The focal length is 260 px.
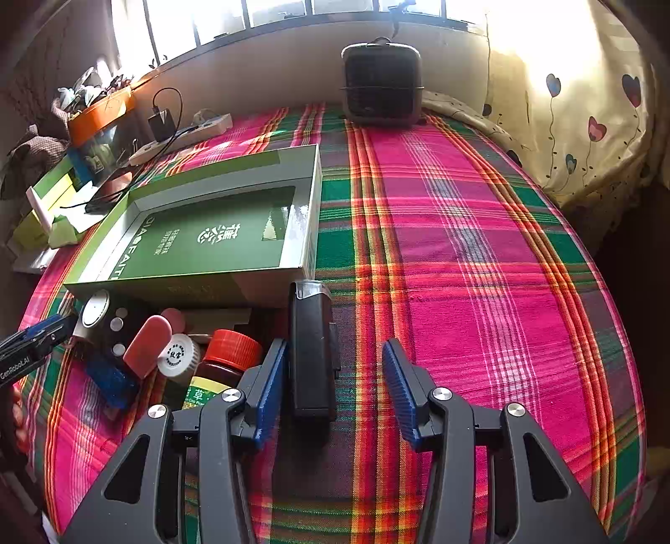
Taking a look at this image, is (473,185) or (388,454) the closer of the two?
(388,454)

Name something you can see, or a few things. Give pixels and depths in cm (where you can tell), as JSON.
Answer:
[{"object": "heart-print curtain", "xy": [586, 125]}, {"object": "dark fan heater", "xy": [381, 83], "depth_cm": 27.4}]

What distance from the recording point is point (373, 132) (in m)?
0.31

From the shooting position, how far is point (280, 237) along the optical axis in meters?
0.19

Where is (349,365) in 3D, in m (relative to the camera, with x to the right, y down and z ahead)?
(0.008, 0.043, 0.125)

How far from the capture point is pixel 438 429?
6.4 centimetres

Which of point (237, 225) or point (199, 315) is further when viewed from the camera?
point (237, 225)

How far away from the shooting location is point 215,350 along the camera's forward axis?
106mm

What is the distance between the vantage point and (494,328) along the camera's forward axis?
0.13 m

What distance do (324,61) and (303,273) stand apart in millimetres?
532

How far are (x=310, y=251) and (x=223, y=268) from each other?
0.07 meters

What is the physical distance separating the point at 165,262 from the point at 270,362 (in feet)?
0.51

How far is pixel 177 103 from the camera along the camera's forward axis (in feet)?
1.50

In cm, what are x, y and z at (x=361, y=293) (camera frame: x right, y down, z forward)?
(1.7, 0.7, 15.1)

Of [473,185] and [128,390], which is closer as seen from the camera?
[128,390]

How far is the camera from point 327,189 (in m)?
0.23

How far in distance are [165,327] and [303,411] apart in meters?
0.09

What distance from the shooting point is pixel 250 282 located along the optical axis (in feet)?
0.42
